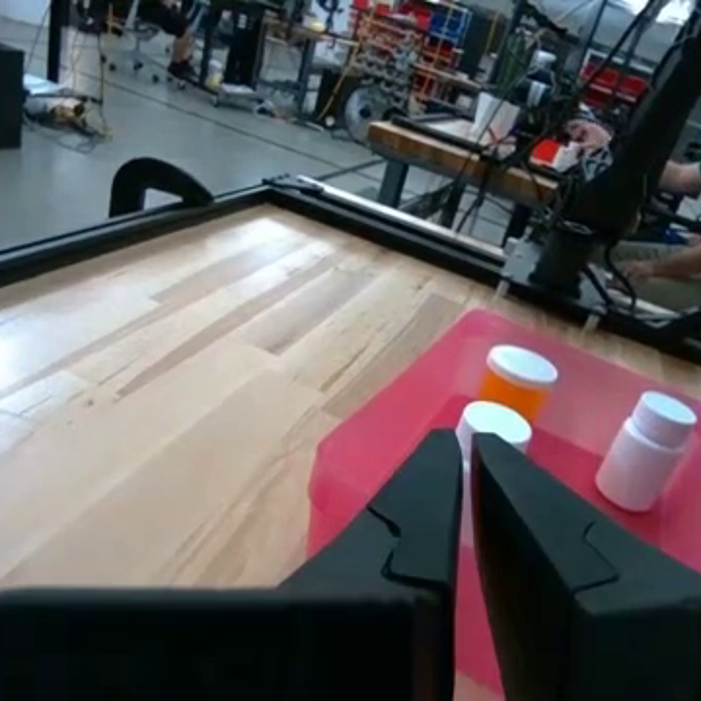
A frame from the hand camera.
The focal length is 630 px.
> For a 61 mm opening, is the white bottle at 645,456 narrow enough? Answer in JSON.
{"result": true}
